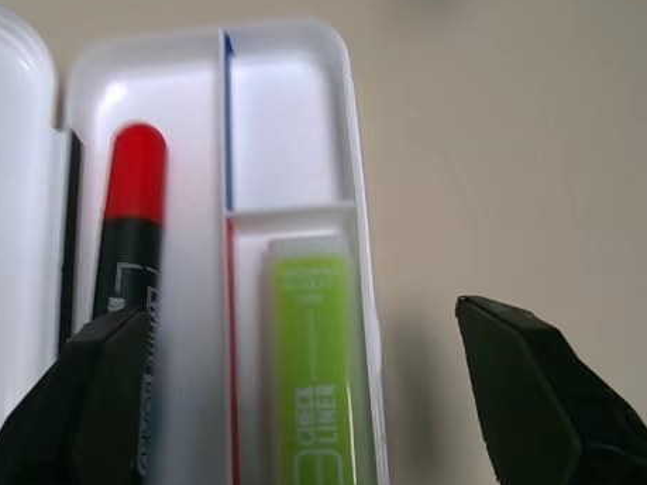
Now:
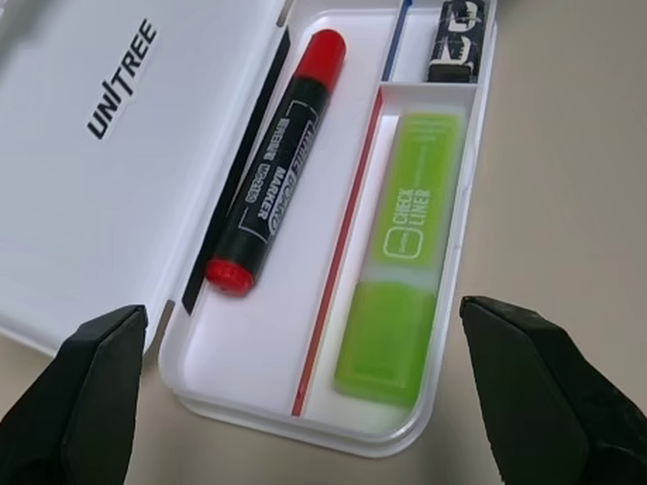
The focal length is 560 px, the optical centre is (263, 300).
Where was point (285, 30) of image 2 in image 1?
[69, 135]
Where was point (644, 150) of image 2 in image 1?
[563, 254]
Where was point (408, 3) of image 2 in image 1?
[229, 55]
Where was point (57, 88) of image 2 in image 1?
out of view
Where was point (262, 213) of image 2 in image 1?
hidden
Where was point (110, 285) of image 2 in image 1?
out of view
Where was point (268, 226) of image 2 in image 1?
[131, 481]
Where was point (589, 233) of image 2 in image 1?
hidden
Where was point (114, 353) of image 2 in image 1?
on the gripper
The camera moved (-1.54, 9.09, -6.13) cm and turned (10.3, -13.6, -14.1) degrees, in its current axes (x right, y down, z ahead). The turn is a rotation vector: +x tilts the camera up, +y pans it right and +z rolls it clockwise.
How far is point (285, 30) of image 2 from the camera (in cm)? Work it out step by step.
Same point in image 1: (69, 135)
Lens distortion: small
With the camera's turn undone = (69, 135) rotated by (-10.3, 13.6, 14.1) degrees = (242, 221)
Shift in y = 221 - 30 = 191 px
Pixels from centre = 221 - 300 = -79 px
Depth = (focal length · move down - pixels from centre · move ahead) / shift = (560 · 9.09 - (-79) · (-6.13)) / 191 = (5090.4 - 484.27) / 191 = 4606.13 / 191 = 24.1 cm
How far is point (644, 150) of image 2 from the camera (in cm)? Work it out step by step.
Same point in image 1: (563, 254)
Lens distortion: small
With the camera's turn undone = (563, 254) rotated by (-10.3, 13.6, 14.1) degrees = (758, 464)
Shift in y = 464 - 150 = 314 px
Pixels from centre = 464 - 300 = 164 px
Depth = (focal length · move down - pixels from centre · move ahead) / shift = (560 · 9.09 - 164 · (-6.13)) / 314 = (5090.4 - (-1005.32)) / 314 = 6095.72 / 314 = 19.4 cm
